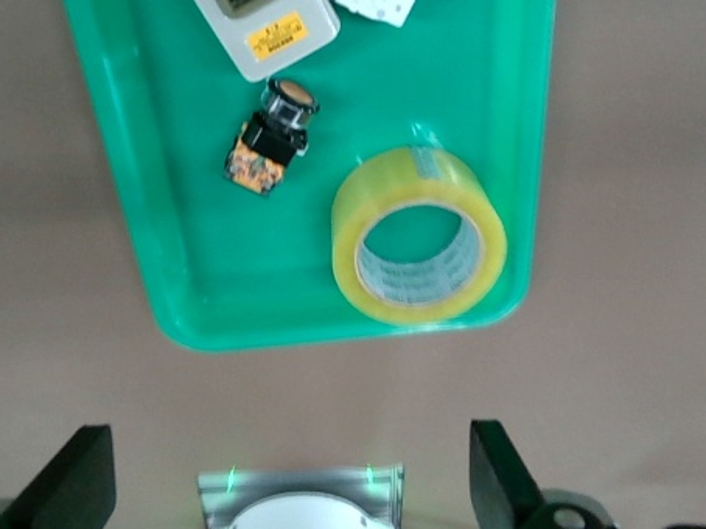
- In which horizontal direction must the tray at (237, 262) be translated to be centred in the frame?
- right
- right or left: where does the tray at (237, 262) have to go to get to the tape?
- right
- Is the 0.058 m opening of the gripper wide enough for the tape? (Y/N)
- N
